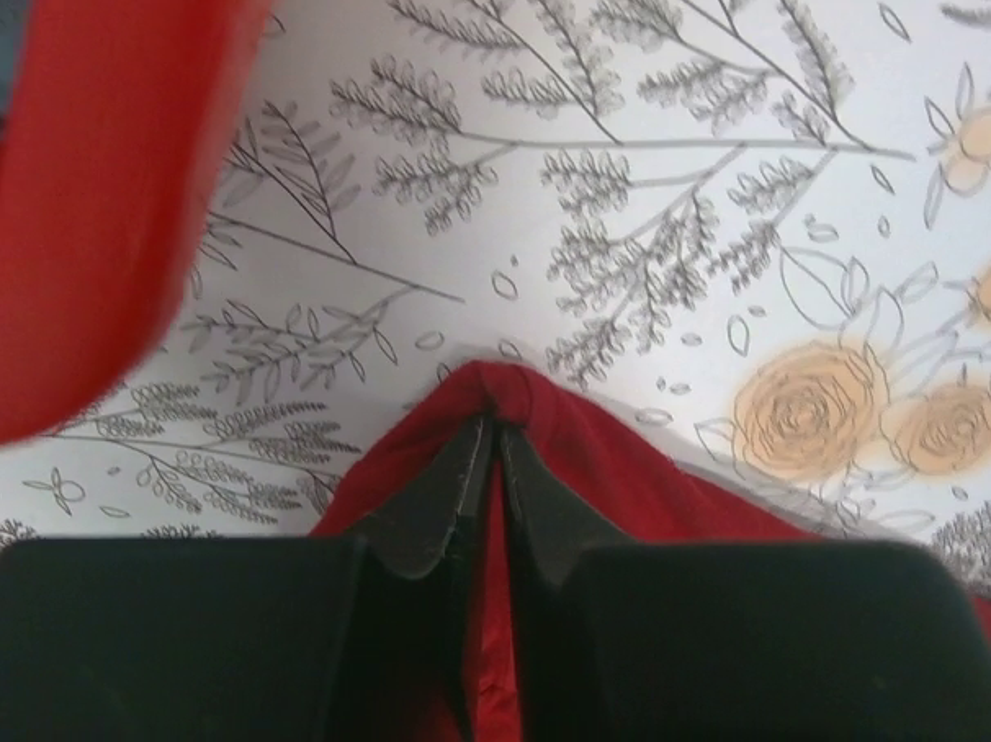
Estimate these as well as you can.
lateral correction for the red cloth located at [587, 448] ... Right.
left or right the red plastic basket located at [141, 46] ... Left.
